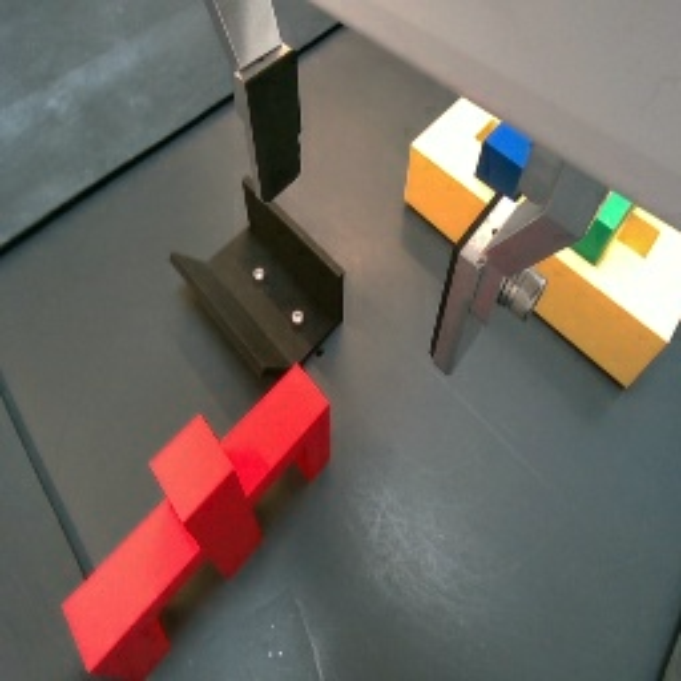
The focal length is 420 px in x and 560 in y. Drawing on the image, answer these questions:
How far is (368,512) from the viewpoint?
0.290 meters

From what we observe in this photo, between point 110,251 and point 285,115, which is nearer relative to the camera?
point 285,115

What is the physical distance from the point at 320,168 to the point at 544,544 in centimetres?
33.1

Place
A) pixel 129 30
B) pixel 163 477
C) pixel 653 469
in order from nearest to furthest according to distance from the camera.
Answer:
pixel 163 477 → pixel 653 469 → pixel 129 30

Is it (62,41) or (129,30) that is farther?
(129,30)

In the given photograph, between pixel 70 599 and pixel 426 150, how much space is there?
1.160 ft

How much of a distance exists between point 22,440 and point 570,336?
1.440 feet

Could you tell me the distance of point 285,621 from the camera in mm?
261

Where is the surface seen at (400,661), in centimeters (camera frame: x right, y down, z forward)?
(4.1, 14.7, 25.2)

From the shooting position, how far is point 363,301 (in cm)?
36.8

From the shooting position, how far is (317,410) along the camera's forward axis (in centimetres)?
24.9

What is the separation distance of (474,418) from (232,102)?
1.271 ft

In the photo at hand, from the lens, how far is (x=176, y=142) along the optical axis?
0.463 meters

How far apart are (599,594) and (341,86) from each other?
1.512ft

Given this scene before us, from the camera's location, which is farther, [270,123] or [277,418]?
[277,418]

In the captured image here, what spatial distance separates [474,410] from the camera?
0.323m

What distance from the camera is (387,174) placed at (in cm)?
44.0

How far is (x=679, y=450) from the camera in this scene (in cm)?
30.9

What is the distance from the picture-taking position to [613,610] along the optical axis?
0.263 metres

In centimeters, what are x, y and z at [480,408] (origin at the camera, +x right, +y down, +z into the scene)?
(11.5, 4.0, 32.4)

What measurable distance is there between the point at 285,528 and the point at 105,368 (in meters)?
0.182

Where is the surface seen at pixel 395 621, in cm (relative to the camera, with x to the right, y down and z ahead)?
(3.9, 13.4, 26.1)

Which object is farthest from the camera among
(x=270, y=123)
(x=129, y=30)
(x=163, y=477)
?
(x=129, y=30)
